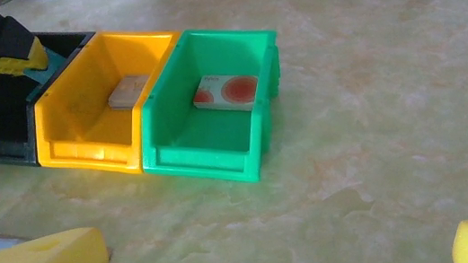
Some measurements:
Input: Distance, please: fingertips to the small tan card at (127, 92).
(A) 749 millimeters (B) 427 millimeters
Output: B
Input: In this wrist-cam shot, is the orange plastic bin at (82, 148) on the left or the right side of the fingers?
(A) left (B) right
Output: A
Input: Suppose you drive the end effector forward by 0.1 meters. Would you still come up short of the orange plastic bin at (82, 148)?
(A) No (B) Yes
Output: B
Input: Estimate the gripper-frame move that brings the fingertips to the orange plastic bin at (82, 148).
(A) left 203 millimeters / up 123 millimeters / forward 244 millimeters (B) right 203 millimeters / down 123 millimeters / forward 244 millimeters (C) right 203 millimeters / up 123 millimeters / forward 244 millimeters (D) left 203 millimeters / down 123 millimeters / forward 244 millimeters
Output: D
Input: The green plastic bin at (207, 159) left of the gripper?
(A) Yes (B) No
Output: A
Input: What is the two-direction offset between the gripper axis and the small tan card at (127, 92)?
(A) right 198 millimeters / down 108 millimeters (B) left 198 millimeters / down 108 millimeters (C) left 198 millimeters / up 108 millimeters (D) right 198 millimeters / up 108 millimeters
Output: B
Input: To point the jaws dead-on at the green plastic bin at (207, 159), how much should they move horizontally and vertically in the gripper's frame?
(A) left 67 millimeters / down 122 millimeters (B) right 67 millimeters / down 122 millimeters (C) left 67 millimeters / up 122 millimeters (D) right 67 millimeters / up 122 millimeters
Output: A
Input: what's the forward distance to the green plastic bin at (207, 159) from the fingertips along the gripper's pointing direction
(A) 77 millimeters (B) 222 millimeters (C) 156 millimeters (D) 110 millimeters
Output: B
